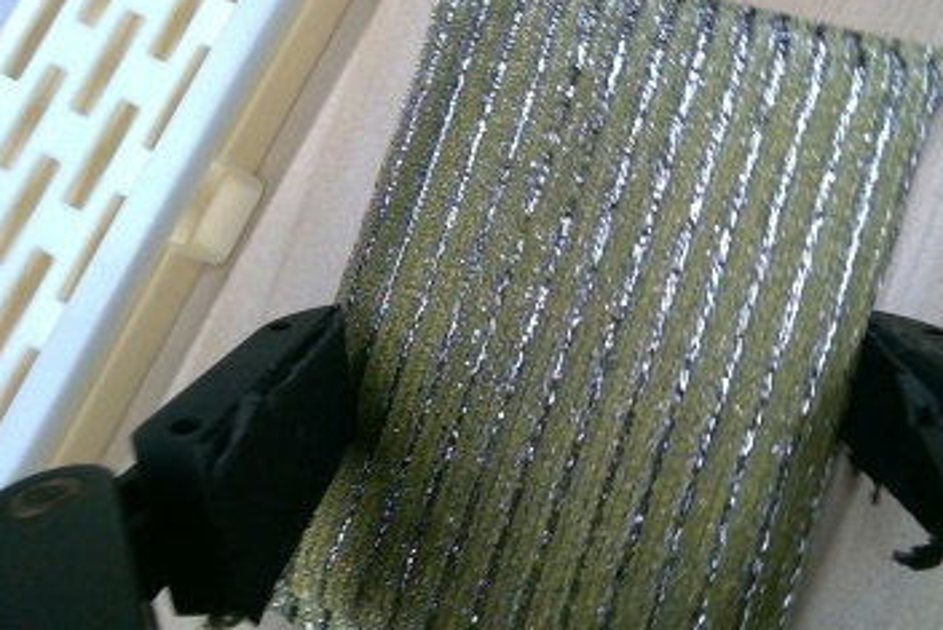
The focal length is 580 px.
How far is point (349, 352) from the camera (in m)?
0.093
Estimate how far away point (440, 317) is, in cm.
9.0
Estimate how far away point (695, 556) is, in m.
0.083
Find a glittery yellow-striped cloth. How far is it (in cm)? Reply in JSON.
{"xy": [628, 239], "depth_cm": 8.7}
